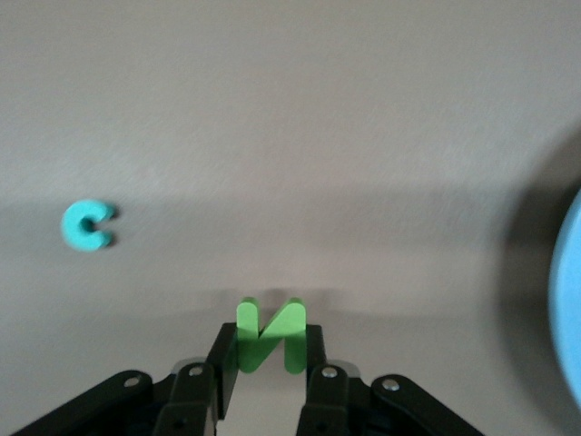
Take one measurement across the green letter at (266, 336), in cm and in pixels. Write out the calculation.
Physical size: about 3.0 cm
Edge pixels: (236, 336), (306, 336)
Size in the image = 306 - 236 = 70 px
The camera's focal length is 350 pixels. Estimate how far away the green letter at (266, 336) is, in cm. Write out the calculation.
Depth = focal length * physical size / size in the image = 350 * 3.0 / 70 = 15.0 cm
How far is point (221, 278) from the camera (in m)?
0.182
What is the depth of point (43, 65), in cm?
17.8
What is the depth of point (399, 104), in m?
0.173
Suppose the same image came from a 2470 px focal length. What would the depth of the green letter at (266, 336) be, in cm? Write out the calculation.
Depth = focal length * physical size / size in the image = 2470 * 3.0 / 70 = 105.9 cm
